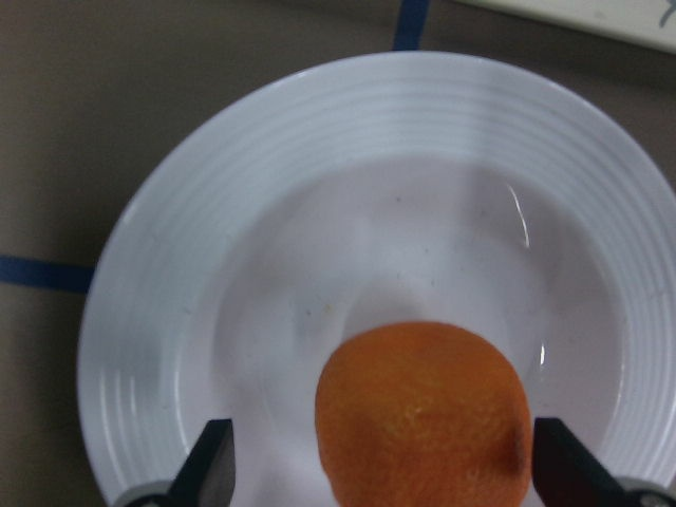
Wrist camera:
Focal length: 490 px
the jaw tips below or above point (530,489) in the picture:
Above
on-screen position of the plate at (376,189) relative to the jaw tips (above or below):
Above
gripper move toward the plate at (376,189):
Left by 0 millimeters, up by 79 millimeters, forward by 15 millimeters
